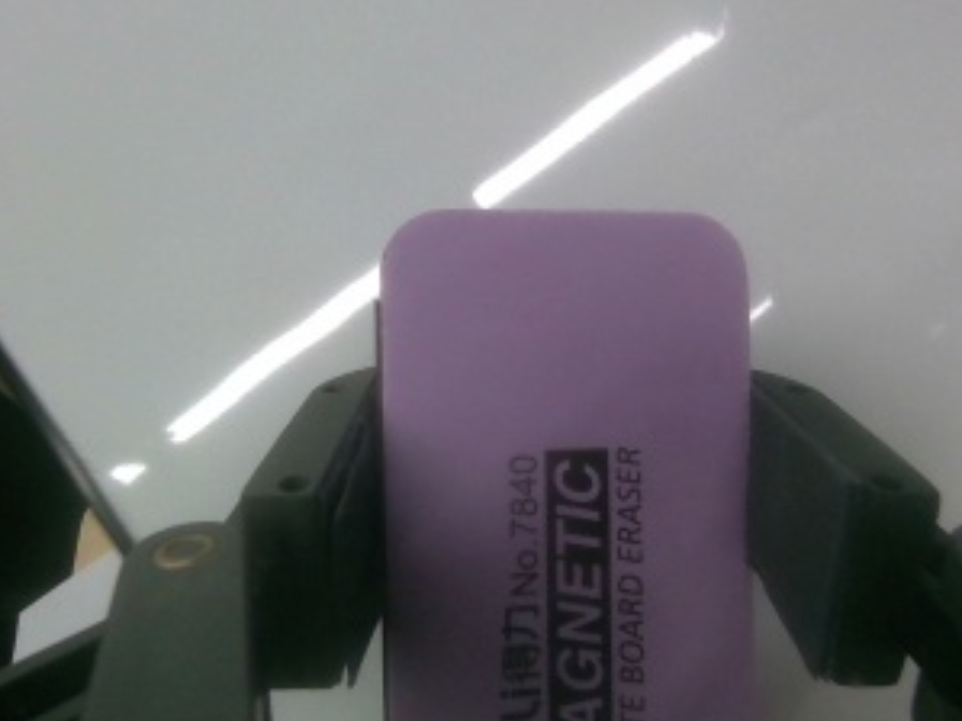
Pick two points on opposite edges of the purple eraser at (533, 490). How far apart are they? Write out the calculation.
Physical size ≈ 4.5 cm
Edge pixels: (386, 493), (743, 486)
Apparent size = √((743 - 386)² + (493 - 486)²) = 357 px
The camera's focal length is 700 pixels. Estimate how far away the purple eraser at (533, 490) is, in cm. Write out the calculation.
Depth = focal length × physical size / apparent size = 700 × 4.5 / 357 = 8.8 cm
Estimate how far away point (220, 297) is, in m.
0.122
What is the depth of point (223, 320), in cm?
12.2
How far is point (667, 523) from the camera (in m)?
0.086
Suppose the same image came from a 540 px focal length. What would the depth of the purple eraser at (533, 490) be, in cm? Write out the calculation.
Depth = focal length × physical size / apparent size = 540 × 4.5 / 357 = 6.8 cm
